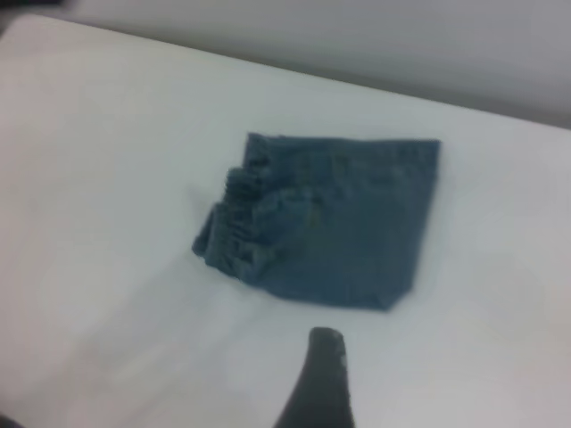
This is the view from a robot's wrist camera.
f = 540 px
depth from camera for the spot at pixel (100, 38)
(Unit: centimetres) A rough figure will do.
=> Estimated at 96 cm.
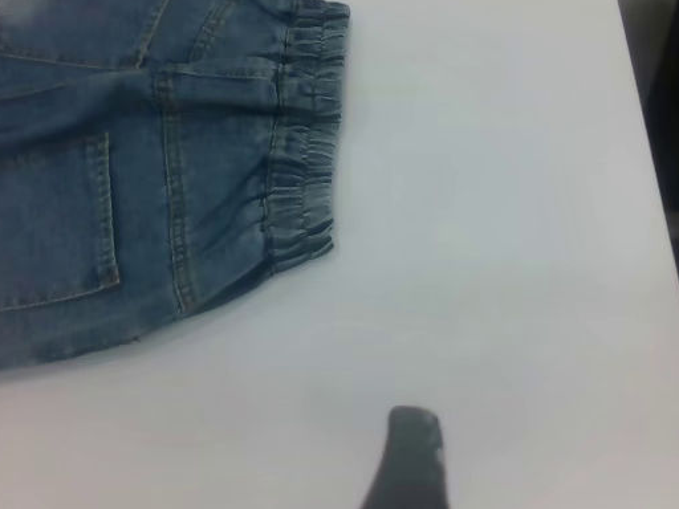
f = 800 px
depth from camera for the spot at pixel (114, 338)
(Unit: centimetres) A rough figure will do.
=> Estimated at 45 cm.
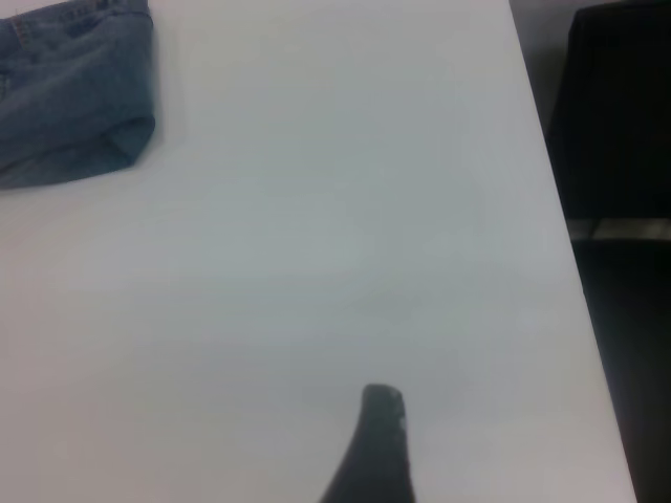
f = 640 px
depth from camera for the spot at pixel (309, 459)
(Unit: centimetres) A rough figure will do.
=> Estimated at 41 cm.
